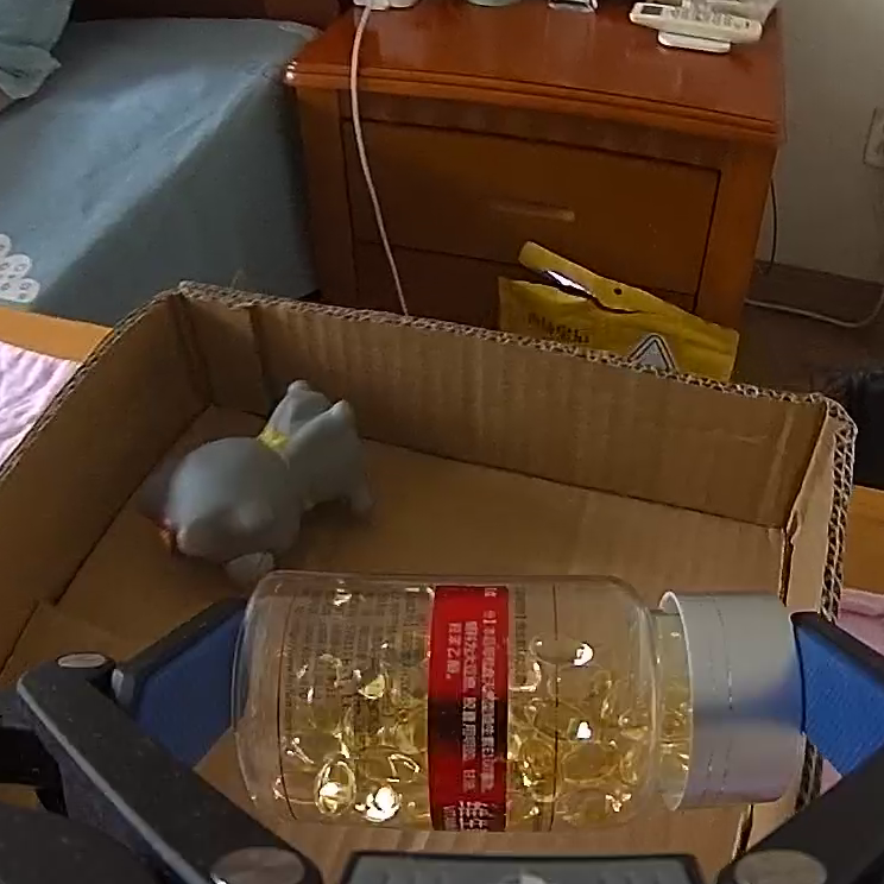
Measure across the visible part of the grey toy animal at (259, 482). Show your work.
Actual size ≈ 3.9 cm
Edges: (232, 439), (295, 539)
Size in pixels = √((295 - 232)² + (539 - 439)²) = 118 px
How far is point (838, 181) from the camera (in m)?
1.168
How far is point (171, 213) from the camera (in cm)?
71.4
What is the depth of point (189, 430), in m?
0.343
